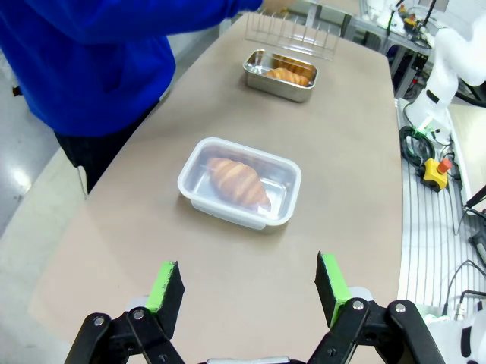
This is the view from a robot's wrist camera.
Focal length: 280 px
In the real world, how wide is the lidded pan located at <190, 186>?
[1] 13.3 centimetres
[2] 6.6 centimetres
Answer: [1]
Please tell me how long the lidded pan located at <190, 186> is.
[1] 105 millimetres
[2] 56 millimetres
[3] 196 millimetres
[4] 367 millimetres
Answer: [3]
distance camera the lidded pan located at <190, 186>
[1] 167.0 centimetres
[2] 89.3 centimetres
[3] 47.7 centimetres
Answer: [3]
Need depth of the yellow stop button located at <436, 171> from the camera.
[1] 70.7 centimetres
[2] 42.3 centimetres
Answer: [1]
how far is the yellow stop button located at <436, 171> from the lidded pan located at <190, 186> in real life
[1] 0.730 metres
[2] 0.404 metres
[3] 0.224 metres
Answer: [1]
